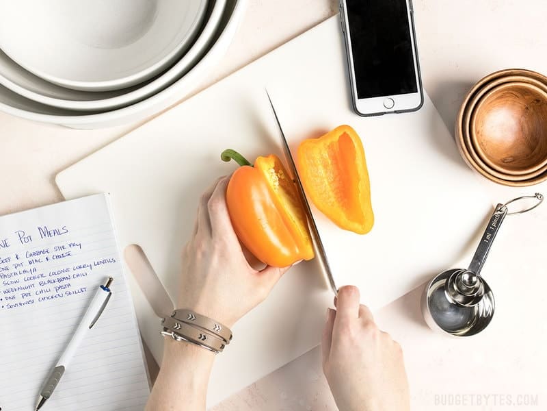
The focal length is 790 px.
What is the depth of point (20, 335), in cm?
77.3
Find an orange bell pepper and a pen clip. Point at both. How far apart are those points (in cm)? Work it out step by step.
Orange bell pepper: at (267, 212), depth ≈ 71.5 cm
Pen clip: at (104, 303), depth ≈ 76.9 cm
Offset in the image plane ≈ 18.4 cm
Depth offset = 76.9 - 71.5 = 5.4 cm
Distance = sqrt(offset in the image plane^2 + depth offset^2) = sqrt(18.4^2 + 5.4^2) = 19.2 cm
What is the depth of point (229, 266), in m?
0.736
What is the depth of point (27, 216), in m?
0.773
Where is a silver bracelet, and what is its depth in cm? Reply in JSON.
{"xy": [193, 333], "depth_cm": 72.9}
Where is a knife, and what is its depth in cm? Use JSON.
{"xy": [307, 207], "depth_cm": 75.0}
